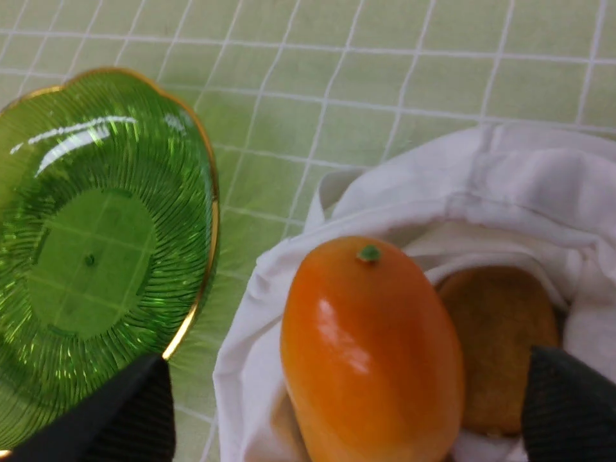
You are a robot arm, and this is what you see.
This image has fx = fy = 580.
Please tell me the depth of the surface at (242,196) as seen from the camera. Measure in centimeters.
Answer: About 38.3 centimetres
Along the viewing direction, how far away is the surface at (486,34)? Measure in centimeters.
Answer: About 34.9 centimetres
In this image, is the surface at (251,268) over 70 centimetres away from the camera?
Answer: No
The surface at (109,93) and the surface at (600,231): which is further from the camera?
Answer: The surface at (109,93)
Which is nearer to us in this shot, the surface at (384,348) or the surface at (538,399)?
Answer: The surface at (538,399)
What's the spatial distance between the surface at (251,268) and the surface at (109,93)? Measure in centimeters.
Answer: About 16.6 centimetres
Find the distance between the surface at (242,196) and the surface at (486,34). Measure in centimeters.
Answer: About 18.1 centimetres
